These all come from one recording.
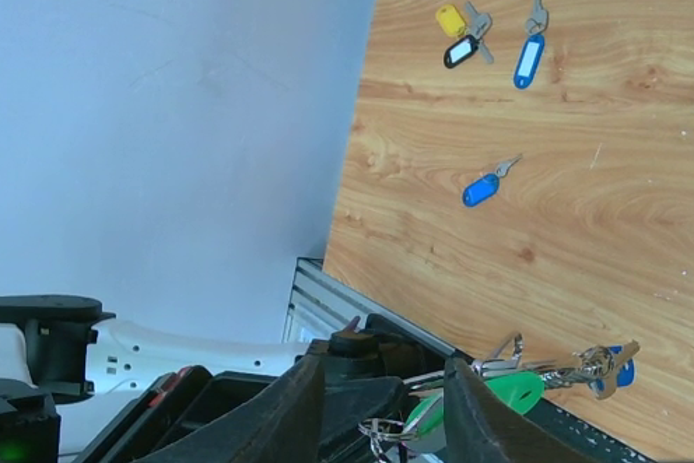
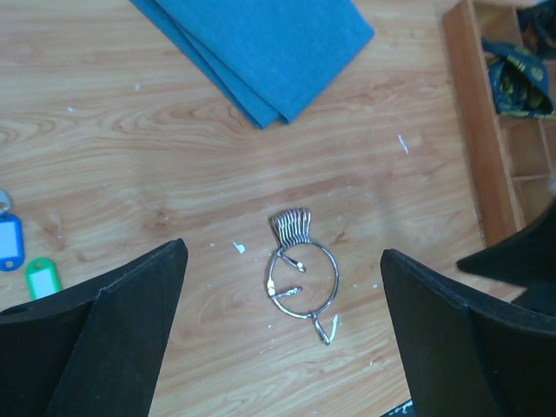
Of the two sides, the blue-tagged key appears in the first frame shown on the right.
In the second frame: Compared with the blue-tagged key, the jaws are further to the right in the image.
